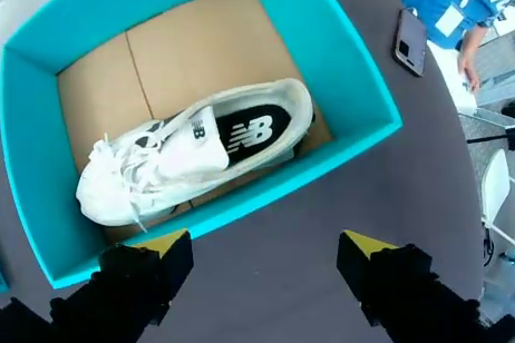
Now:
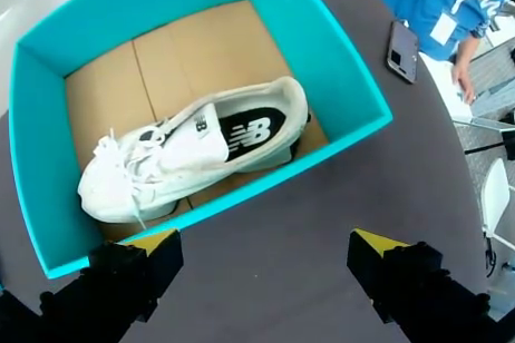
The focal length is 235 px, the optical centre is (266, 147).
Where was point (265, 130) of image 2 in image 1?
[267, 129]
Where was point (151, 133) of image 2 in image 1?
[146, 138]
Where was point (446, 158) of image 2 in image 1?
[450, 156]
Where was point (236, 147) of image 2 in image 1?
[237, 147]
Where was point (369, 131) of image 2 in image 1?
[377, 140]
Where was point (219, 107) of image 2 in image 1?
[217, 108]
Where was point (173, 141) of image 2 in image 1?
[170, 148]
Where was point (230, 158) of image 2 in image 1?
[230, 164]
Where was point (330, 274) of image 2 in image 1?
[331, 271]
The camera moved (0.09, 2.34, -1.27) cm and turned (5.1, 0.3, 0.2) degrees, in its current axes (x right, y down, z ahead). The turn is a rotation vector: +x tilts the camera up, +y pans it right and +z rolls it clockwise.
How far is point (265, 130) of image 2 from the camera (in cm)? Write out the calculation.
Match in image 1: (267, 129)
Lens distortion: small
With the camera's turn undone = (267, 129) rotated by (-5.1, -0.3, -0.2) degrees = (266, 150)
Parallax in y = 150 − 130 = 20 px
Pixels from centre = 150 − 147 = 3 px
Depth = (focal length × move down − pixels from centre × move ahead) ÷ parallax = (235 × 2.34 − 3 × (-1.27)) ÷ 20 = (549.9 − (-3.81)) ÷ 20 = 553.71 ÷ 20 = 27.7 cm
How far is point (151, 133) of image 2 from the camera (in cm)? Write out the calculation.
Match in image 1: (146, 138)
Lens distortion: too large to triangulate
Depth by eye ≈ 21.7 cm
